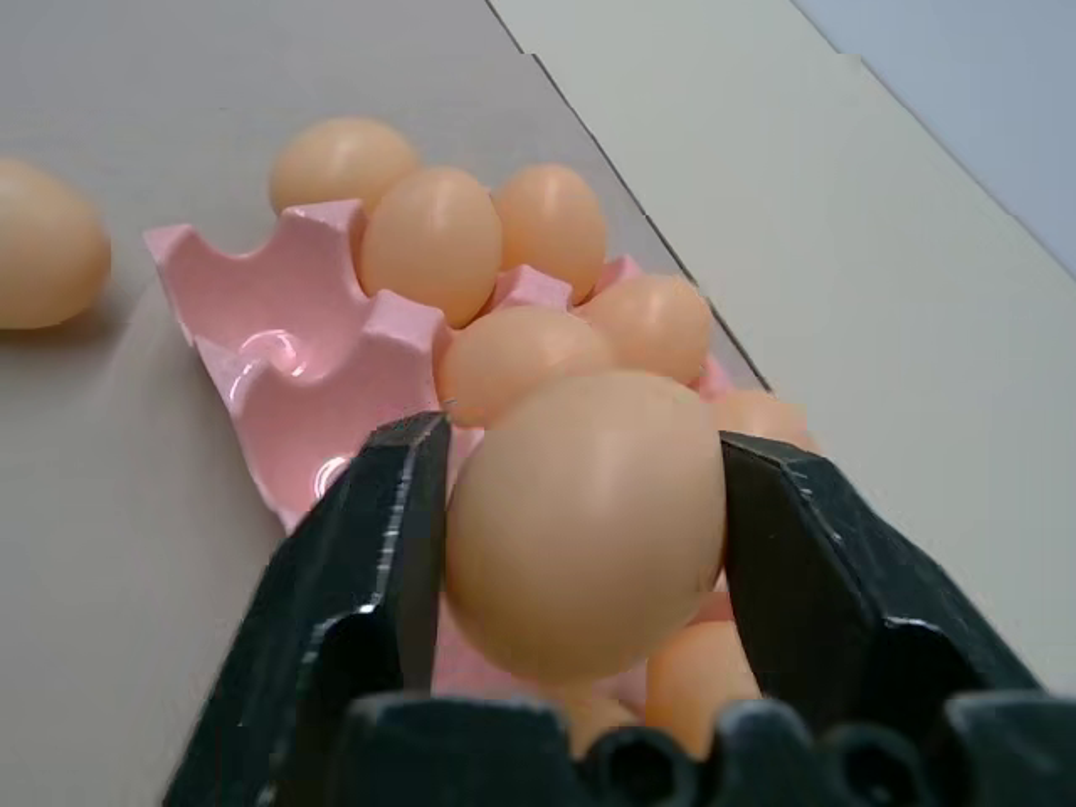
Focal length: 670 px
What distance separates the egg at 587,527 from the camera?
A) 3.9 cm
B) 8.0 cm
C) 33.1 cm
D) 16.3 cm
B) 8.0 cm
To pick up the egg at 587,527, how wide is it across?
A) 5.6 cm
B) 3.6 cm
B) 3.6 cm
